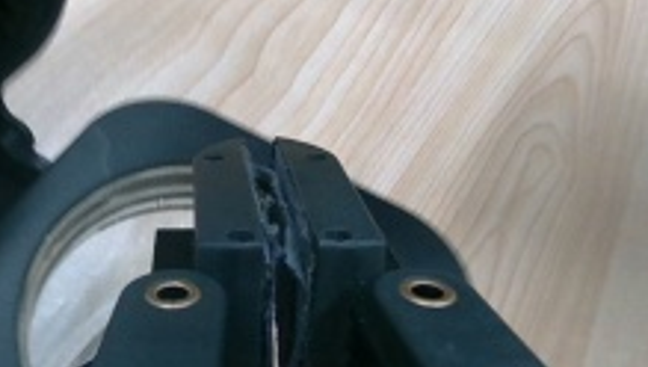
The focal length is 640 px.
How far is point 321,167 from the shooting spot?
10.2 centimetres

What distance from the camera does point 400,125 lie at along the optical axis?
26.1cm

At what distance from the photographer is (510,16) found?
0.330 m

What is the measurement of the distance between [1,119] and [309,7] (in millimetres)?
196

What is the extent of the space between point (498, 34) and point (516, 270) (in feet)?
0.435

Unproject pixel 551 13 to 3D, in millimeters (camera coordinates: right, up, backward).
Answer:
(109, 83, -341)

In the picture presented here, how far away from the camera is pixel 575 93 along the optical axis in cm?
30.5

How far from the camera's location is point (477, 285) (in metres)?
0.223

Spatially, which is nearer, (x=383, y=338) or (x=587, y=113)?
(x=383, y=338)

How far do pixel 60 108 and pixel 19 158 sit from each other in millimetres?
111

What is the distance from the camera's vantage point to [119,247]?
187 millimetres

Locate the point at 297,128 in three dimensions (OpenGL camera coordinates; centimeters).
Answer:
(-1.1, 2.0, -24.4)

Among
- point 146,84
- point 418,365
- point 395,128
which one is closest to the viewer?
point 418,365

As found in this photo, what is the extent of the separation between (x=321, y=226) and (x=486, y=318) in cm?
2.4

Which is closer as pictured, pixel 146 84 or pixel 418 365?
pixel 418 365

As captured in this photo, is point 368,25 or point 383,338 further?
point 368,25

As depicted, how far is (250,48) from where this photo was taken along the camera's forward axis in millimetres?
265

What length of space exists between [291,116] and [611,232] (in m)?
0.125

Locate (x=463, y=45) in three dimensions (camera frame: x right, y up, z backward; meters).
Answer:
(0.060, 0.061, -0.304)

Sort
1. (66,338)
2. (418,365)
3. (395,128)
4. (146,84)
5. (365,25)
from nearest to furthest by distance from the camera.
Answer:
(418,365) → (66,338) → (146,84) → (395,128) → (365,25)

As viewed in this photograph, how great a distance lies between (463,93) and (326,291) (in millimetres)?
216

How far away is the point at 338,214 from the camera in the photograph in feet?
0.288

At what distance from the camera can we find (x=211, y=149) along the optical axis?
107 mm
